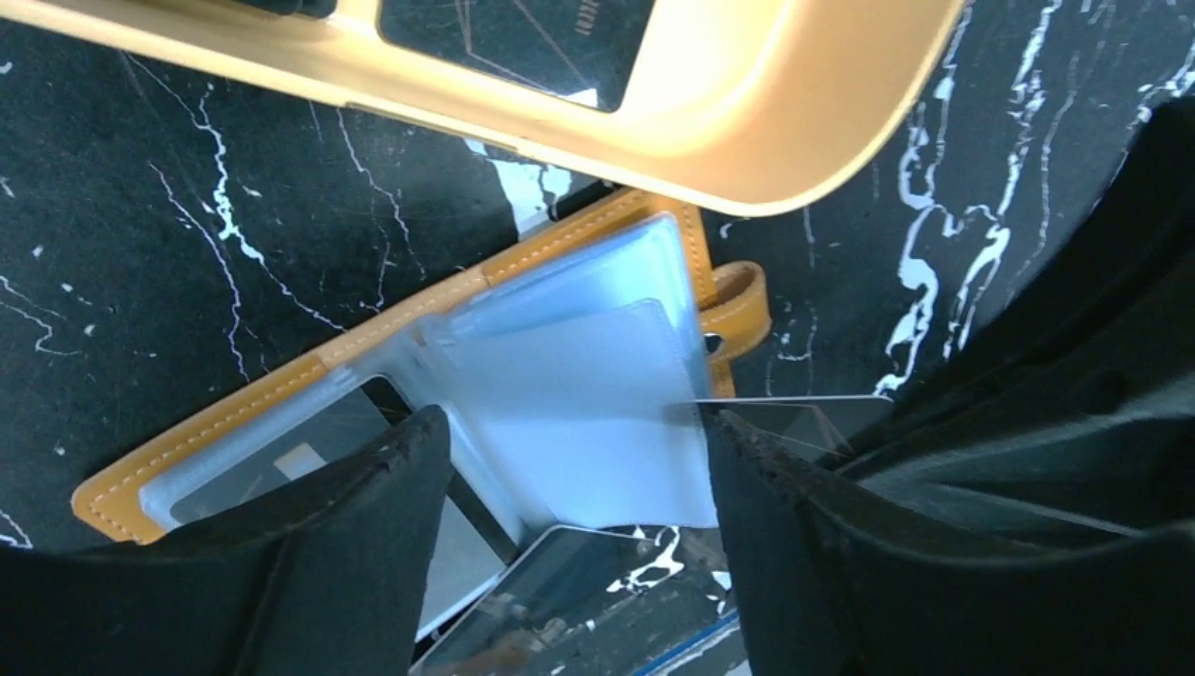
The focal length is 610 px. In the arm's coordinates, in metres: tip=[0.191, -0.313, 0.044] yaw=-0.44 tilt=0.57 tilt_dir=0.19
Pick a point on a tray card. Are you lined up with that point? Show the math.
Tray card: pixel (520, 42)
Spot straight below the gripper: (555, 390)
Offset right in the picture: about -0.003 m
Offset up in the picture: about 0.081 m
Picture right, in the arm's axes = (cos(yaw), sin(yaw)) = (cos(-0.44), sin(-0.44)) = (0.905, -0.426)
Picture up, in the arm's axes = (-sin(yaw), cos(yaw)) = (0.426, 0.905)
Move = offset right * picture right + offset up * picture up = -0.003 * (0.905, -0.426) + 0.081 * (0.426, 0.905) = (0.032, 0.075) m
Goal = tip + move = (0.191, -0.313) + (0.032, 0.075) = (0.223, -0.238) m
Distance to move = sqrt(0.032^2 + 0.075^2) = 0.082 m
Lined up (within 0.02 m)? 0.082 >= 0.02, so no
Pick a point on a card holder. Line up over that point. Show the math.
Card holder: pixel (564, 380)
Spot straight below the gripper: (555, 390)
Offset right in the picture: about 0.002 m
Offset up in the picture: about 0.002 m
Picture right, in the arm's axes = (cos(yaw), sin(yaw)) = (cos(-0.44), sin(-0.44)) = (0.905, -0.426)
Picture up, in the arm's axes = (-sin(yaw), cos(yaw)) = (0.426, 0.905)
Move = offset right * picture right + offset up * picture up = 0.002 * (0.905, -0.426) + 0.002 * (0.426, 0.905) = (0.003, 0.001) m
Goal = tip + move = (0.191, -0.313) + (0.003, 0.001) = (0.194, -0.312) m
Distance to move = sqrt(0.003^2 + 0.001^2) = 0.003 m
Lined up already (within 0.02 m)? 0.003 < 0.02, so yes
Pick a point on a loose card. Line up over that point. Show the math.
Loose card: pixel (606, 592)
Spot straight below the gripper: (555, 390)
Offset right in the picture: about 0.028 m
Offset up in the picture: about -0.123 m
Picture right, in the arm's axes = (cos(yaw), sin(yaw)) = (cos(-0.44), sin(-0.44)) = (0.905, -0.426)
Picture up, in the arm's axes = (-sin(yaw), cos(yaw)) = (0.426, 0.905)
Move = offset right * picture right + offset up * picture up = 0.028 * (0.905, -0.426) + (-0.123) * (0.426, 0.905) = (-0.027, -0.123) m
Goal = tip + move = (0.191, -0.313) + (-0.027, -0.123) = (0.164, -0.436) m
Distance to move = sqrt((-0.027)^2 + (-0.123)^2) = 0.126 m
Lined up already (within 0.02 m)? 0.126 >= 0.02, so no
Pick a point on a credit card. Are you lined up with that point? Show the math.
Credit card: pixel (789, 418)
Spot straight below the gripper: (555, 390)
Offset right in the picture: about 0.047 m
Offset up in the picture: about -0.002 m
Picture right, in the arm's axes = (cos(yaw), sin(yaw)) = (cos(-0.44), sin(-0.44)) = (0.905, -0.426)
Picture up, in the arm's axes = (-sin(yaw), cos(yaw)) = (0.426, 0.905)
Move = offset right * picture right + offset up * picture up = 0.047 * (0.905, -0.426) + (-0.002) * (0.426, 0.905) = (0.042, -0.022) m
Goal = tip + move = (0.191, -0.313) + (0.042, -0.022) = (0.233, -0.335) m
Distance to move = sqrt(0.042^2 + (-0.022)^2) = 0.047 m
Lined up (within 0.02 m)? 0.047 >= 0.02, so no
